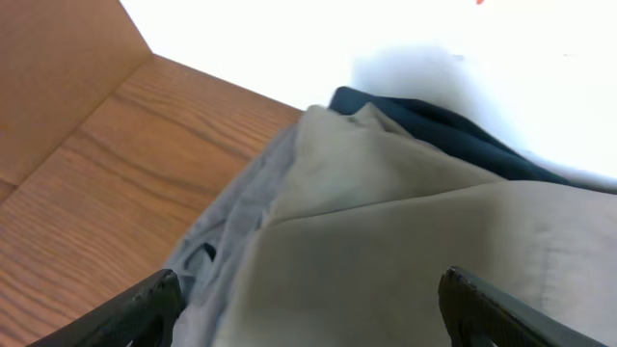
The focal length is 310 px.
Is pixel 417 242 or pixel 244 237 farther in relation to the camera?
pixel 244 237

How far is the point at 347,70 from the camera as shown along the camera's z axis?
10.35 inches

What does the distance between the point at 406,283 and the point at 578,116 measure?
0.485ft

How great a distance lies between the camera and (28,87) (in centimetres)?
30.8

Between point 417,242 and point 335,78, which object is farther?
point 335,78

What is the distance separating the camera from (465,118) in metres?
0.240

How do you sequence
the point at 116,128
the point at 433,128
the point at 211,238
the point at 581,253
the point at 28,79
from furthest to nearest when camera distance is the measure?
1. the point at 116,128
2. the point at 28,79
3. the point at 211,238
4. the point at 433,128
5. the point at 581,253

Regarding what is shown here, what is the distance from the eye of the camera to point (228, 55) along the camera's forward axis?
0.336 m

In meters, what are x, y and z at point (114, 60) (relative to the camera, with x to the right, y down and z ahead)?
(-0.235, -0.136, 0.370)

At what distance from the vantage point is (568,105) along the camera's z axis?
18.7 centimetres

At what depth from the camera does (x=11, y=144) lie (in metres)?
0.318

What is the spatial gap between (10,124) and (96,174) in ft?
0.290

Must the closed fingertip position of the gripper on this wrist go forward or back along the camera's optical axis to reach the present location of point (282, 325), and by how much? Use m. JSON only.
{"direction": "forward", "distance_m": 0.075}

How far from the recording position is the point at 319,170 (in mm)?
186

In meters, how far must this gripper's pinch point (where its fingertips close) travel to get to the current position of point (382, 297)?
0.095

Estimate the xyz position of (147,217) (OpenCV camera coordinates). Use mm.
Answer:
(-163, 43, 310)

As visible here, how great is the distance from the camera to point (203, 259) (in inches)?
10.15

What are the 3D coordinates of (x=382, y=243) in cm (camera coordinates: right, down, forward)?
(4.1, 4.0, 18.0)

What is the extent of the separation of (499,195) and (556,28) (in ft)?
0.297

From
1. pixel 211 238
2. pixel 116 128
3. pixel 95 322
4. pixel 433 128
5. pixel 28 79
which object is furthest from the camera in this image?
pixel 116 128

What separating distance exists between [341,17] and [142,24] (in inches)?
10.70

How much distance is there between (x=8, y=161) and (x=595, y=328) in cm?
49.3

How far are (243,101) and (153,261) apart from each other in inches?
7.80

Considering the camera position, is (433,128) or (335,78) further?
(335,78)

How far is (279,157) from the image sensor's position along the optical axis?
0.289m

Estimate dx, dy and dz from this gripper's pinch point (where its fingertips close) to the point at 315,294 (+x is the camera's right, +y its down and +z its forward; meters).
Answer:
(0.004, 0.035, 0.082)

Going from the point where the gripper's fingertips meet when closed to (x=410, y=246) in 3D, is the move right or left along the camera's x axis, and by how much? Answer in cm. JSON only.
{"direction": "right", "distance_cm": 5.7}
